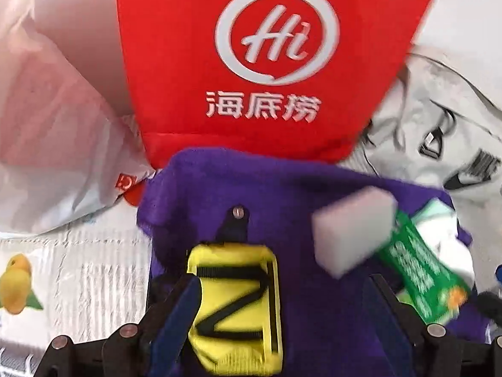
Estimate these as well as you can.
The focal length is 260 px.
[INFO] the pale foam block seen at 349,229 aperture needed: 9.1 cm
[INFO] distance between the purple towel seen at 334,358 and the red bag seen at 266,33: 26.0 cm
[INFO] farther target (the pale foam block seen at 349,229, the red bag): the pale foam block
